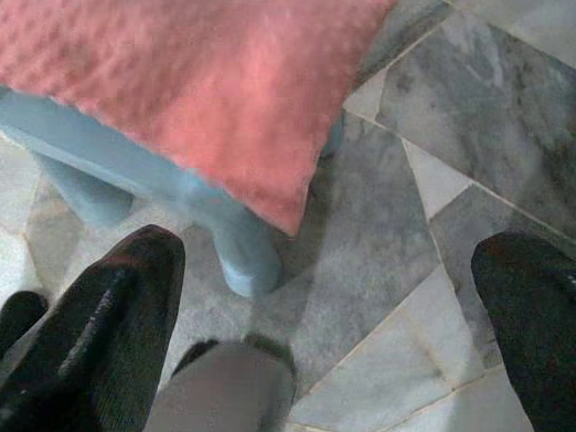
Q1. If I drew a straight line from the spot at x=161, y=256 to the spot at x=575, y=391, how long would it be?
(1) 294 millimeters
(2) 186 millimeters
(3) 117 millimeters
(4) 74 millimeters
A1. 4

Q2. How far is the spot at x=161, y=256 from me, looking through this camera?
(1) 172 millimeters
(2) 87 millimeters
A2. 2

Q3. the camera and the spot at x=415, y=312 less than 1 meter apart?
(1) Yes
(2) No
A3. 1

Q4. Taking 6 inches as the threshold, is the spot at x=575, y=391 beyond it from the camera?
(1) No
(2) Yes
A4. 1

